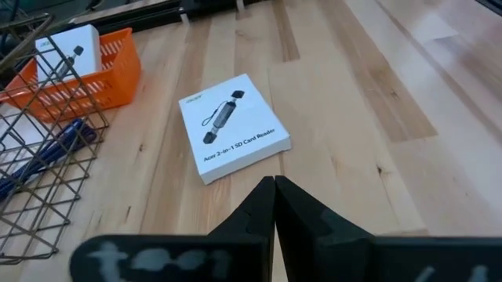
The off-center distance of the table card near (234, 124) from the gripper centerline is 1.1 in left.
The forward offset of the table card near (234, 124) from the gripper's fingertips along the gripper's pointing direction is 5.5 in.
